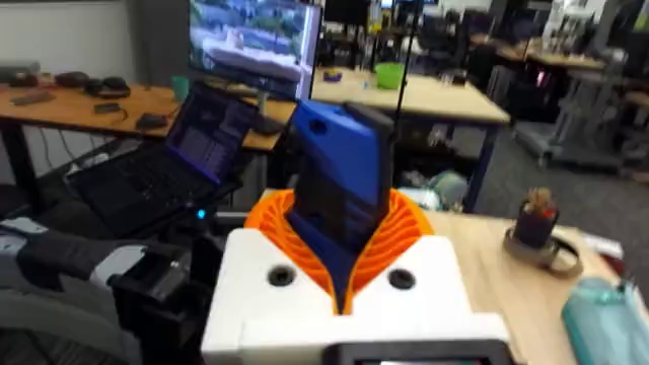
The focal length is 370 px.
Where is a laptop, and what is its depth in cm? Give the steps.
Location: (160, 181)
Opposite edges: (103, 220), (254, 105)
Apparent span = √((254 - 103)² + (220 - 105)²) = 190 px
Physical span ≈ 42.1 cm
Depth = focal length × physical span / apparent span = 370 × 42.1 / 190 = 82.0 cm
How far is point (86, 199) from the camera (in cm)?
85.6
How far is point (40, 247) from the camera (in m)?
0.379
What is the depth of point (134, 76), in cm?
323.9
